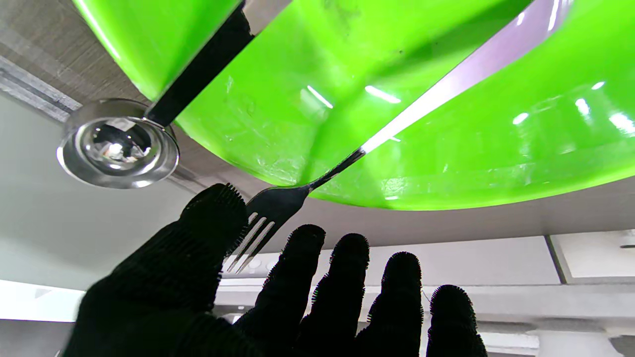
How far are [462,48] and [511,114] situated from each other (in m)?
0.035

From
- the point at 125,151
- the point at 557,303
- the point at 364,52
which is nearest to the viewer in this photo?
the point at 125,151

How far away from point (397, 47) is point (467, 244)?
0.308 m

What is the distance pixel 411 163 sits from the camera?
5.10 inches

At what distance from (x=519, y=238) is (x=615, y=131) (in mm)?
268

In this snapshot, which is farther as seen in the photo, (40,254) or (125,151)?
(40,254)

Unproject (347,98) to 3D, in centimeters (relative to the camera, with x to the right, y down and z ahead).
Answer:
(1.7, -4.1, 12.3)

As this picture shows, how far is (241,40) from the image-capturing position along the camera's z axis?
74 millimetres

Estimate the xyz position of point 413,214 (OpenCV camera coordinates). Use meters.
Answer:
(0.106, 0.026, 0.280)

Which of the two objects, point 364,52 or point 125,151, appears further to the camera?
point 364,52

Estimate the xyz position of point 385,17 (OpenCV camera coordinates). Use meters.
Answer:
(0.027, -0.062, 0.098)

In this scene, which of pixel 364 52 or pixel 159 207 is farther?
pixel 159 207

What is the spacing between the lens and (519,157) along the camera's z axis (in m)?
0.114

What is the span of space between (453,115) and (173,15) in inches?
4.40

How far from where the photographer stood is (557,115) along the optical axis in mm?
105

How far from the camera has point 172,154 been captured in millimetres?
94

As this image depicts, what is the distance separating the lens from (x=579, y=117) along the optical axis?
0.331ft

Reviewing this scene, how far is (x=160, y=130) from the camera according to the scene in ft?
0.278

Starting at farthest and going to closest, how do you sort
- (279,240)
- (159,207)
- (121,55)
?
(279,240) → (159,207) → (121,55)

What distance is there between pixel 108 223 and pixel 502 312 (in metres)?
0.360

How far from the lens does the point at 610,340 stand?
237 mm

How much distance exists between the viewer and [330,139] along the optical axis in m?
0.126

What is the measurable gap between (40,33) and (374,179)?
0.171 metres
